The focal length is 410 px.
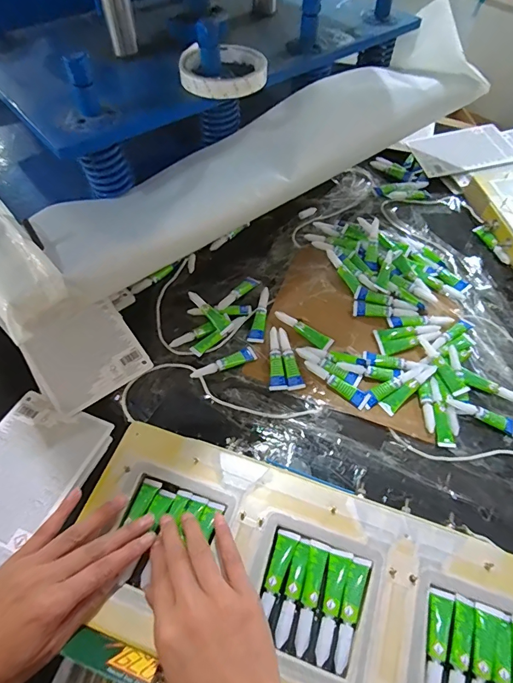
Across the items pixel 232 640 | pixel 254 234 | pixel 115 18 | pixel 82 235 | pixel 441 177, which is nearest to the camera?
pixel 232 640

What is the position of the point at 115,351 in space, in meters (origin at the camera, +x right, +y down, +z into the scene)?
(-0.168, 0.012, 0.489)

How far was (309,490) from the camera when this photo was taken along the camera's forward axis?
1.263 feet

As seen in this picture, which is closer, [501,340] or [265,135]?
[265,135]

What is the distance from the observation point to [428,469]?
0.43 metres

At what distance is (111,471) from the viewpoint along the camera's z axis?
15.36 inches

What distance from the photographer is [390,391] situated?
46.6 centimetres

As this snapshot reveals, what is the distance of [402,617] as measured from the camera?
329 mm

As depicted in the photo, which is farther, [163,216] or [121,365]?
[121,365]

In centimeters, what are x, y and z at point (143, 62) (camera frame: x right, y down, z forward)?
(-12.6, -31.2, 45.8)

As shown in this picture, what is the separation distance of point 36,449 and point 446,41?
70.4 centimetres

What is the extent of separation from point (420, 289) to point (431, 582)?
0.34m

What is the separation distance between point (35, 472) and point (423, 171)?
2.372 feet

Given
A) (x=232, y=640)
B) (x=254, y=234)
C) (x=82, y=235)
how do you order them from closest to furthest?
(x=232, y=640) → (x=82, y=235) → (x=254, y=234)

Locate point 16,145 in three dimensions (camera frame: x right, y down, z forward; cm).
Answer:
(-28.9, -23.6, 49.4)

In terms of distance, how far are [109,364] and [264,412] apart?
7.54 inches

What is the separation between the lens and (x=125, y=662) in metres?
0.31

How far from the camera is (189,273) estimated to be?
1.902 feet

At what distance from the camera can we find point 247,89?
0.40 metres

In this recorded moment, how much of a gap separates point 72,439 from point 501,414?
477 mm

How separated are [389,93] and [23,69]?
0.42 meters

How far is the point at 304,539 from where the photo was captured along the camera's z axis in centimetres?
36.4

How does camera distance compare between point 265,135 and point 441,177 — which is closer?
point 265,135
